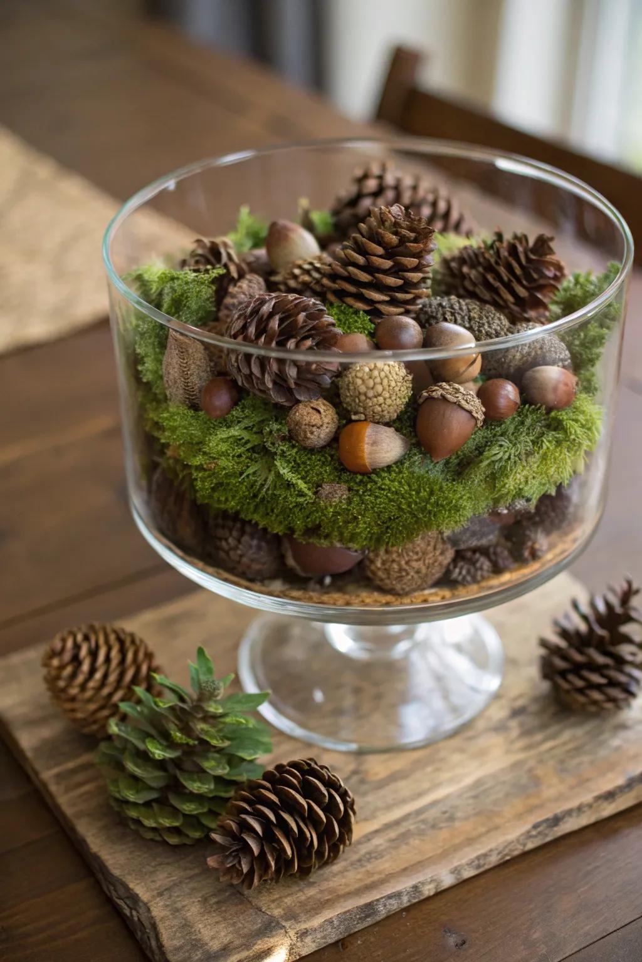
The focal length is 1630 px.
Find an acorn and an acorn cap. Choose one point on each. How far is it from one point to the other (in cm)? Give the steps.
Acorn: pixel (447, 418), depth ≈ 59.0 cm
Acorn cap: pixel (456, 398), depth ≈ 58.9 cm
Gap in the image plane ≈ 0.8 cm
Depth gap = 59.0 − 58.9 = 0.1 cm
Distance = √(gap in the image plane² + depth gap²) = √(0.8² + 0.1²) = 0.8 cm
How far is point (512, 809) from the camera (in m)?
0.658
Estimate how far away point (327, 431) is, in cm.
59.7
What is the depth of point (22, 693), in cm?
71.8
